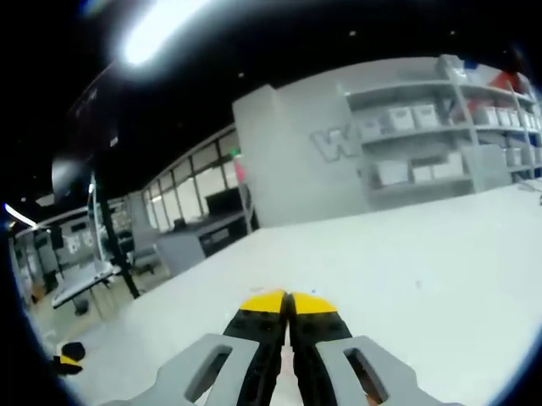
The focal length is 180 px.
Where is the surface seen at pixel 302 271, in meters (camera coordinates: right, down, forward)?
(0.052, 0.156, 0.438)

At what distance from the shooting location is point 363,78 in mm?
2148

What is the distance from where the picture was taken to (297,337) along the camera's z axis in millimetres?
62

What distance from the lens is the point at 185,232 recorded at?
213.3 centimetres

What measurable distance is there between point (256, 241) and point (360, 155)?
5.599 feet

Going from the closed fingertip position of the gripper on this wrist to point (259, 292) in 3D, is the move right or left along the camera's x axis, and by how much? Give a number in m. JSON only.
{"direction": "left", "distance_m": 0.064}

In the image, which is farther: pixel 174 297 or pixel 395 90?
pixel 395 90

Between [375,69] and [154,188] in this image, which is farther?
[154,188]

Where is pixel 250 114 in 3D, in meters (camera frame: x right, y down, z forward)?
(-0.590, -1.749, 2.916)

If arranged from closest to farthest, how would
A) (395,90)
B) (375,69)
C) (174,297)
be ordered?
(174,297) → (395,90) → (375,69)

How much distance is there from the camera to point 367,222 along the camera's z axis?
0.668m

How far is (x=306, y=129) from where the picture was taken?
273.1cm

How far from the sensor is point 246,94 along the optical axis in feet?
9.347

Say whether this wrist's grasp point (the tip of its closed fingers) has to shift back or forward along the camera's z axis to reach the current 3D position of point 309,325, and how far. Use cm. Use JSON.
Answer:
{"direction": "back", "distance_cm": 5.8}

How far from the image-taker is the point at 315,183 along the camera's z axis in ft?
9.314

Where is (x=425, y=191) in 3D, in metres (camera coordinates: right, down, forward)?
(1.906, -0.248, 1.830)

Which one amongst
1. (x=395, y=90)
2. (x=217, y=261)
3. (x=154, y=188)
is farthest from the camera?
(x=154, y=188)

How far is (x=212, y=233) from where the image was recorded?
223.7cm

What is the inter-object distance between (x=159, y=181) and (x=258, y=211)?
375.2cm

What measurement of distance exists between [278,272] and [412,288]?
33.5 cm

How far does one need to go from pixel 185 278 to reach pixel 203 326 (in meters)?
0.335

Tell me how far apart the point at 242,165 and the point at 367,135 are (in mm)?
2084

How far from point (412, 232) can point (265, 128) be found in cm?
294.9

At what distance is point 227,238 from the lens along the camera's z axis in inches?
96.14

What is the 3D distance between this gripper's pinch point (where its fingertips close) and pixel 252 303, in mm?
47

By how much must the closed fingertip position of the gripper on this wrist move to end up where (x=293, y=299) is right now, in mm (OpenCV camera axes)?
(-5, -2, -31)

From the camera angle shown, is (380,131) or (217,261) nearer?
(217,261)
